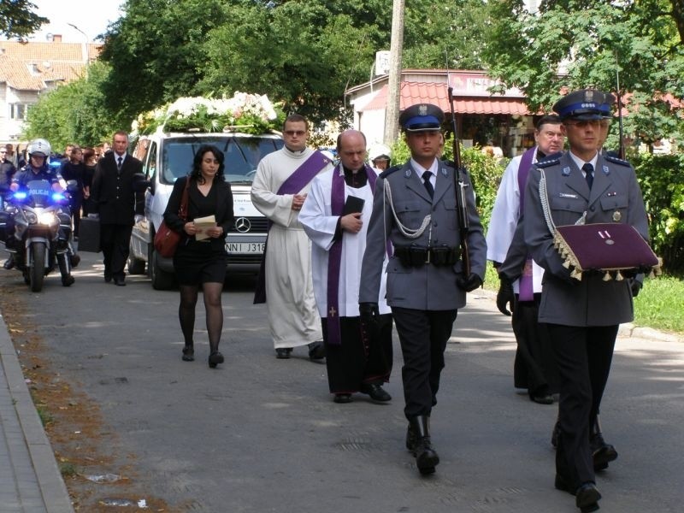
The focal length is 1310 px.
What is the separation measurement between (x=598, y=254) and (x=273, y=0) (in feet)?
154

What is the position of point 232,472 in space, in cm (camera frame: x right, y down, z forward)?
(-57, 112, 679)

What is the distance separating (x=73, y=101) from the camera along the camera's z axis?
73.2m

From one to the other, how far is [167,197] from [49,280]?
8.15ft

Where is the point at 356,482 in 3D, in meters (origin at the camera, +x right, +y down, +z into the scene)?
(0.07, 1.13, 6.57)

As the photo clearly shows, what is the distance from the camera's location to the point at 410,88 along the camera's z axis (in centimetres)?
3234

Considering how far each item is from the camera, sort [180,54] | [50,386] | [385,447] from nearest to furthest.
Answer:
[385,447] < [50,386] < [180,54]

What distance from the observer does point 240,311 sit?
1423 centimetres

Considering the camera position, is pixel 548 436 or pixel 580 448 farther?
pixel 548 436

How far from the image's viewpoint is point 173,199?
34.5 ft

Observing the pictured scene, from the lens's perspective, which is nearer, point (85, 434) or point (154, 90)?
point (85, 434)

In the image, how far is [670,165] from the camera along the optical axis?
16781 mm

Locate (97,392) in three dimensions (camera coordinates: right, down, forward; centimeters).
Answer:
(-171, 95, 918)

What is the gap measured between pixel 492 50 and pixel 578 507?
46.4 feet

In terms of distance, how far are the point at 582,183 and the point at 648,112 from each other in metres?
12.1

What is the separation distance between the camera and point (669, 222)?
16344mm

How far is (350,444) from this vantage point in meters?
7.52

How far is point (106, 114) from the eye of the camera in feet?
173

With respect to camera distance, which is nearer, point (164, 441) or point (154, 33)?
point (164, 441)

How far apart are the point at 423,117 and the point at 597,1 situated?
12.0 metres

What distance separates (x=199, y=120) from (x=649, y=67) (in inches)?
239

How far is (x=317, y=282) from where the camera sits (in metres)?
9.11

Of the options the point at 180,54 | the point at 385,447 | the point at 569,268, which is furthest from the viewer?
the point at 180,54
